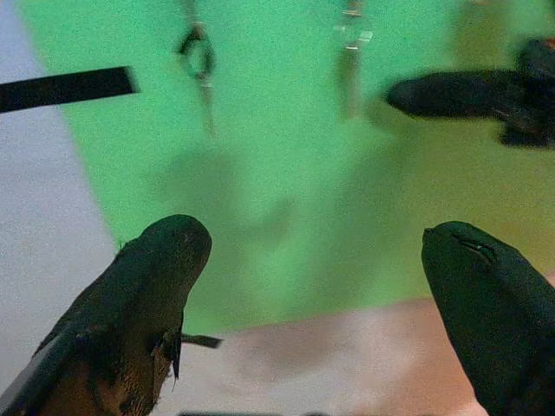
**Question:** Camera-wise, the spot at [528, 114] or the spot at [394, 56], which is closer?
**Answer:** The spot at [528, 114]

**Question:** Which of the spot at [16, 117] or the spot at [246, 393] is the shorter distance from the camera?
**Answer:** The spot at [16, 117]

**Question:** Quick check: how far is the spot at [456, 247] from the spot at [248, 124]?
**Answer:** 7.5 inches

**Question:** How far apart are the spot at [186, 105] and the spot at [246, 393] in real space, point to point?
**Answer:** 14.1 inches

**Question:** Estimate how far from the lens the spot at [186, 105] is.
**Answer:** 9.2 inches

